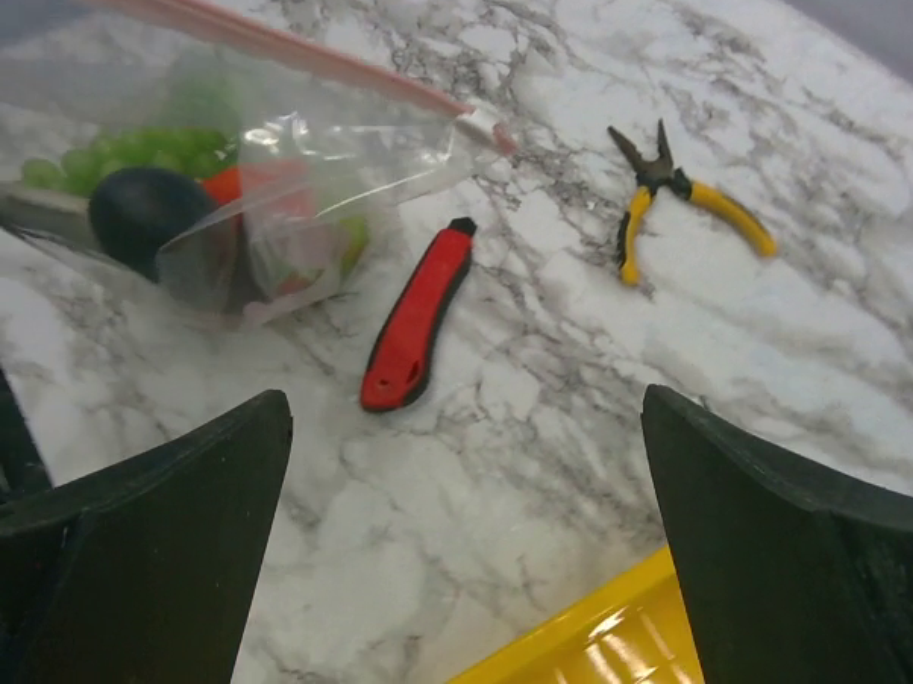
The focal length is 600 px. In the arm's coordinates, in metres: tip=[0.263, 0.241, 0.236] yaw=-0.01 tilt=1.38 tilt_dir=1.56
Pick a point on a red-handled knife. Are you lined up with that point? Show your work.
Red-handled knife: at (399, 364)
Going straight down, the gripper lands at: (470, 545)
Offset right in the image ≈ -0.045 m
Offset up in the image ≈ 0.103 m
Image right, in the arm's axes = (cos(yaw), sin(yaw)) = (cos(-0.01), sin(-0.01)) = (1.000, -0.010)
Image up, in the arm's axes = (-sin(yaw), cos(yaw)) = (0.010, 1.000)
Move = offset right × image right + offset up × image up = -0.045 × (1.000, -0.010) + 0.103 × (0.010, 1.000) = (-0.044, 0.103) m
Goal = tip + move = (0.263, 0.241) + (-0.044, 0.103) = (0.219, 0.344) m
Length of the move = √((-0.044)² + 0.103²) = 0.112 m
Lined up (within 0.02 m)? 0.112 ≥ 0.02, so no
